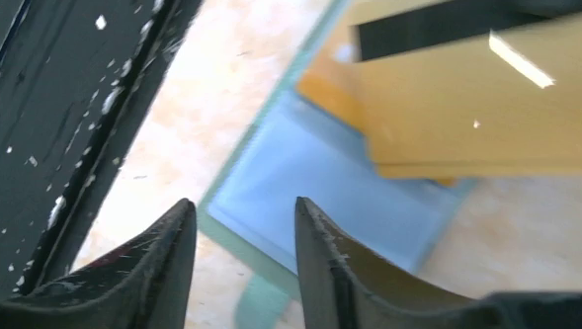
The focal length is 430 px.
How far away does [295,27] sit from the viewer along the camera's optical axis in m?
0.21

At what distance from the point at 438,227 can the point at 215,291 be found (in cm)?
11.1

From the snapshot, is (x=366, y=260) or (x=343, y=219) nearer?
(x=366, y=260)

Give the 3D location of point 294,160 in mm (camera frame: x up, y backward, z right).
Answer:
(2, -202, 1)

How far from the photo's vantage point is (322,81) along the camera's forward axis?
19.8 centimetres

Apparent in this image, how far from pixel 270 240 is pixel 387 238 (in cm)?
5.5

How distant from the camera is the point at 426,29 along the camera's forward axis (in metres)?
0.13

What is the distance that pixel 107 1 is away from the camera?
204mm

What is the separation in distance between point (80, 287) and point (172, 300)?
2.8cm

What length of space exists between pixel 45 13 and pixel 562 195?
268 mm

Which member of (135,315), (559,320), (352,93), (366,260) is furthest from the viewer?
(352,93)

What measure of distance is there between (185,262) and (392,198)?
115mm

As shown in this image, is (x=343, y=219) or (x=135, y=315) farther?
(x=343, y=219)

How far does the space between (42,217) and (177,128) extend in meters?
0.08

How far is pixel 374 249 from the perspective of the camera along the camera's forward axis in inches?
8.00

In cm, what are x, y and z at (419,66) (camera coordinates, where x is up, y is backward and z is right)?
(2.9, -13.0, 3.8)

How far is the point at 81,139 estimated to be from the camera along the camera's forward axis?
8.14 inches

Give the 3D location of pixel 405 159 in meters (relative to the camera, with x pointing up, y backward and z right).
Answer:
(0.002, -0.144, 0.037)

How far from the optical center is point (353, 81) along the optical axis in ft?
0.65

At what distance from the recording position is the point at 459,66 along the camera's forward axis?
12.3 cm

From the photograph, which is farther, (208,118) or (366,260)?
(208,118)

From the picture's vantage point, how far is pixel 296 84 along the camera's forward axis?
20.0 centimetres

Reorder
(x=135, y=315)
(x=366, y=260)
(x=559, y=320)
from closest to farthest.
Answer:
(x=559, y=320)
(x=135, y=315)
(x=366, y=260)
